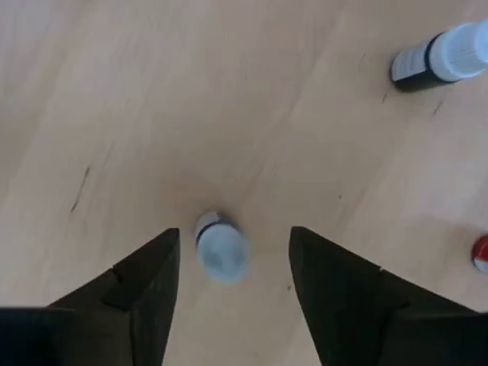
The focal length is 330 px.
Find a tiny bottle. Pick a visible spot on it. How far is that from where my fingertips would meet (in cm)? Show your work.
Where the fingertips would meet: at (238, 244), depth ≈ 11.0 cm
Tiny bottle: at (452, 57), depth ≈ 10.7 cm
Ahead = object depth − fingertip depth = 10.7 − 11.0 = -0.3 cm
Right of the fingertips ≈ 7.0 cm
Down from the fingertips ≈ -6.1 cm
Distance = √(ahead² + right² + down²) = √((-0.3)² + 7.0² + (-6.1)²) = 9.3 cm
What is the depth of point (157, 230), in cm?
14.1
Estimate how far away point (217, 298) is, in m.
0.147
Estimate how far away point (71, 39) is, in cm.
13.0
